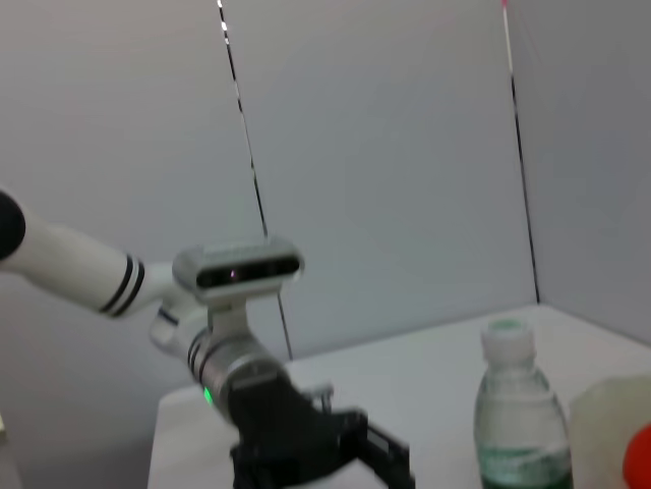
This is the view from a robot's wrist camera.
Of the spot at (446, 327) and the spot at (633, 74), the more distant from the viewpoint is the spot at (446, 327).
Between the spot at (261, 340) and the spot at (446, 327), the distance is 281 mm.
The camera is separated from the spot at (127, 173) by 829 mm.
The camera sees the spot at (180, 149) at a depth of 839 mm.
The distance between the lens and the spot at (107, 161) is 822 mm.
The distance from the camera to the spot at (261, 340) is 908 mm.
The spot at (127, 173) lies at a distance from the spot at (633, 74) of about 627 mm.
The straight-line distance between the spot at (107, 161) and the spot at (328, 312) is 375 mm.
